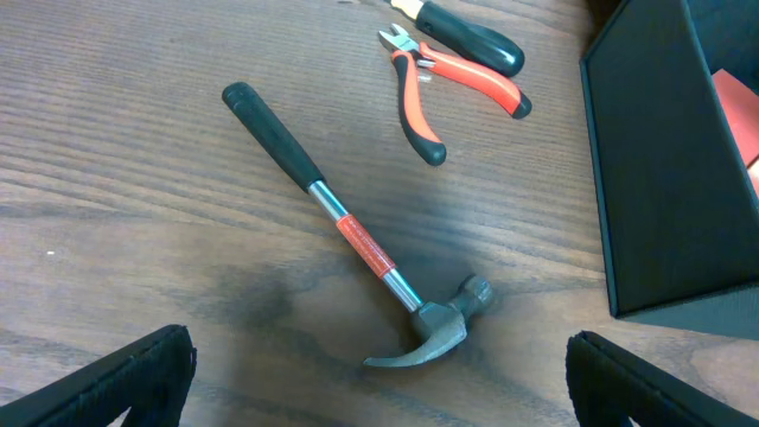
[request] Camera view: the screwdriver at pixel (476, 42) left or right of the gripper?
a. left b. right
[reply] b
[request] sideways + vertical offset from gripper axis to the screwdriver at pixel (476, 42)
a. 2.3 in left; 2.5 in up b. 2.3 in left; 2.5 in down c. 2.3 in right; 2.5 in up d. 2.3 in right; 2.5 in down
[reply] c
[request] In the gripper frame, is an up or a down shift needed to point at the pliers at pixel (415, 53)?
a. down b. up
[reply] b
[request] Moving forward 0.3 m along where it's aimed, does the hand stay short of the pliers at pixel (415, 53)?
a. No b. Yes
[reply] a
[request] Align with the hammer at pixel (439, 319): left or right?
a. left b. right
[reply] b
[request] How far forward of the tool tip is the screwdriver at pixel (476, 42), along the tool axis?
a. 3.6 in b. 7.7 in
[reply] b
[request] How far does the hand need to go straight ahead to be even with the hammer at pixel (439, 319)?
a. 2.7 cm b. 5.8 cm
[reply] b
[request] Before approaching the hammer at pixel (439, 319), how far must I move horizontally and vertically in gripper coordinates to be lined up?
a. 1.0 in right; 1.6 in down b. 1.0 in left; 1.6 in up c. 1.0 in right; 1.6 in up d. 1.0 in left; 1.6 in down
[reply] a
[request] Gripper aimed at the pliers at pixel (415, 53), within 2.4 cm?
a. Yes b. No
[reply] b
